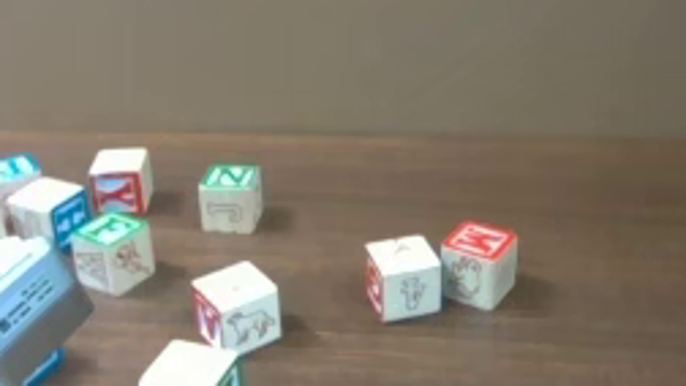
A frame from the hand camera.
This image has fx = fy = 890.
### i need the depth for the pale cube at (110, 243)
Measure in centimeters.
44.1 cm

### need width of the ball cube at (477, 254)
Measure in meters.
0.035 m

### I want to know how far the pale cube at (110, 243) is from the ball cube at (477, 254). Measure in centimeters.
18.3 cm

